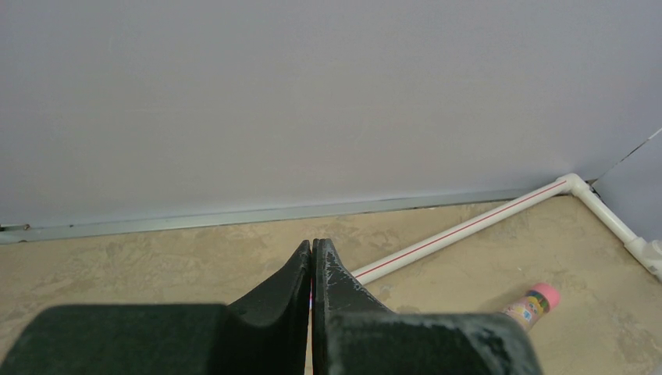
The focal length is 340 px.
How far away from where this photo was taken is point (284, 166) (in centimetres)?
51.0

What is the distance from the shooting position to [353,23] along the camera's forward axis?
1.144ft

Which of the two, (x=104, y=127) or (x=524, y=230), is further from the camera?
(x=524, y=230)

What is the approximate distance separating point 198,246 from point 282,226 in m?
0.133

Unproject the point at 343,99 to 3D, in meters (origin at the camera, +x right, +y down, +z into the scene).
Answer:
(0.010, -0.117, 0.430)

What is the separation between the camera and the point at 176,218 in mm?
540

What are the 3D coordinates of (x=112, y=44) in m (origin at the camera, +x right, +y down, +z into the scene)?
(-0.215, -0.141, 0.318)

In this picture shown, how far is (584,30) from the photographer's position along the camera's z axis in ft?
1.366

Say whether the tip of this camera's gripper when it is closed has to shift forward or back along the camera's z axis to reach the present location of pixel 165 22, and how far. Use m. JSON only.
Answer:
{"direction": "forward", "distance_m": 0.164}

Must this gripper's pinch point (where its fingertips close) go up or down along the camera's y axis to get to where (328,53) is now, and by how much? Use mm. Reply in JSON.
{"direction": "up", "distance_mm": 178}

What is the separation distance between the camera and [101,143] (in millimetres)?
410

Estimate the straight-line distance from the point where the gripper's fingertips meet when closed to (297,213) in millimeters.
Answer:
440

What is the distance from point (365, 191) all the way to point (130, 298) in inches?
15.66

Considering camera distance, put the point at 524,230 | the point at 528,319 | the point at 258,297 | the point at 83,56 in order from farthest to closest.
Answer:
the point at 524,230 > the point at 528,319 > the point at 83,56 > the point at 258,297

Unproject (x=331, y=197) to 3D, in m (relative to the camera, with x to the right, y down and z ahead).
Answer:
(-0.008, 0.011, 0.600)

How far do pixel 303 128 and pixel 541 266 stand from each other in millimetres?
493

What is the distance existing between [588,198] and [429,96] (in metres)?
0.486

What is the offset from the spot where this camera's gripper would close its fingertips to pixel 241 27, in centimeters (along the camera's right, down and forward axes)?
(-8.6, -18.6, 18.2)

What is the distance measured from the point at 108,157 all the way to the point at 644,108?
855 millimetres

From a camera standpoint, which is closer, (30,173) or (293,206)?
(30,173)

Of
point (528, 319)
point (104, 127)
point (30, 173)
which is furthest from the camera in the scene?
point (528, 319)

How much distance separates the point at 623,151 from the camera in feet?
2.280

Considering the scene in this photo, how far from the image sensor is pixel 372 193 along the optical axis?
617mm

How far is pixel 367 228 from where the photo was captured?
58.9cm

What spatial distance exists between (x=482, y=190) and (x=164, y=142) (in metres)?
0.592

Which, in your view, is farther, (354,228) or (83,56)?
(354,228)

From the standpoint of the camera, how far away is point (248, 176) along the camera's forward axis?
0.513 m
